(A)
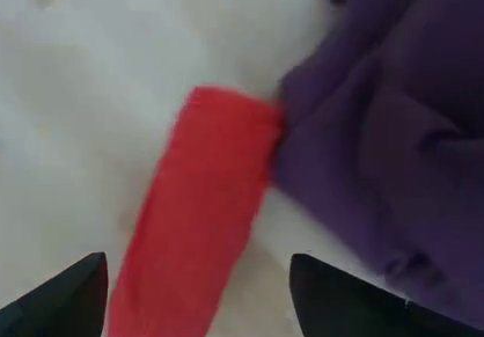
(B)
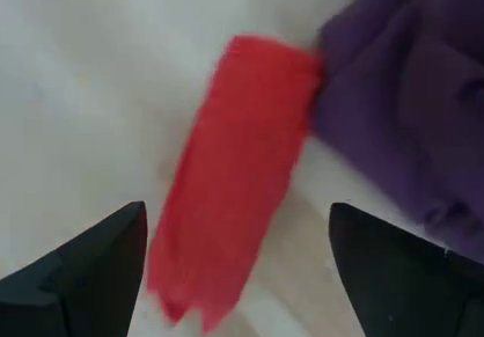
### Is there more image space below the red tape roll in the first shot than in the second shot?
no

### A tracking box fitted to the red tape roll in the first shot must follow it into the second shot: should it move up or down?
up

